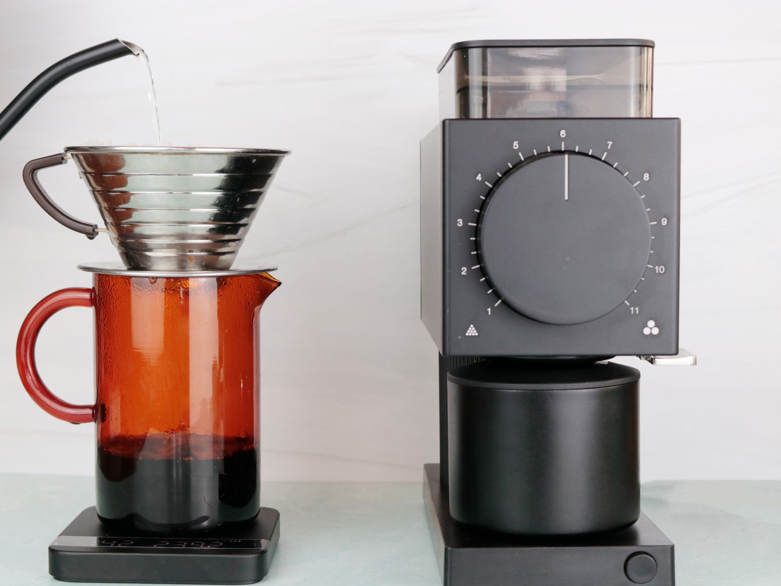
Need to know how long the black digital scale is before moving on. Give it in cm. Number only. 10.3
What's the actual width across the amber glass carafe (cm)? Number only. 12.0
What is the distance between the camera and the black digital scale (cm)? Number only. 60.6
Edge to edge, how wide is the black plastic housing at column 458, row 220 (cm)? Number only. 10.2
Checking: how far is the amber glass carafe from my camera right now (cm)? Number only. 62.6
